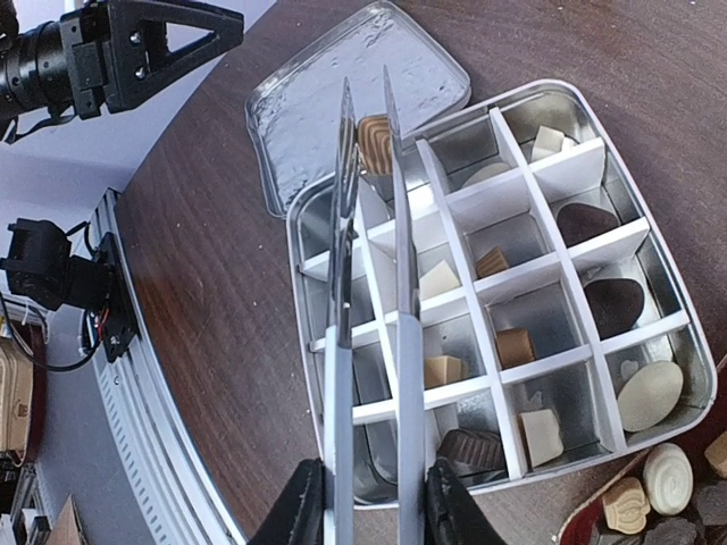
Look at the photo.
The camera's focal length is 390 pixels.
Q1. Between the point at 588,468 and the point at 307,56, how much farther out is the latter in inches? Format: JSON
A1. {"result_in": 8.0}

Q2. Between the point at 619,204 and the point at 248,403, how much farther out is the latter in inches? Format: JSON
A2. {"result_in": 4.2}

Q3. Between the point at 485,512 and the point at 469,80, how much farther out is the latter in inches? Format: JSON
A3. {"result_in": 3.4}

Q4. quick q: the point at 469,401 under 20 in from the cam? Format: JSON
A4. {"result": true}

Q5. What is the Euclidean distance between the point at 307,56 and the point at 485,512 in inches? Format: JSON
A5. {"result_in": 16.8}

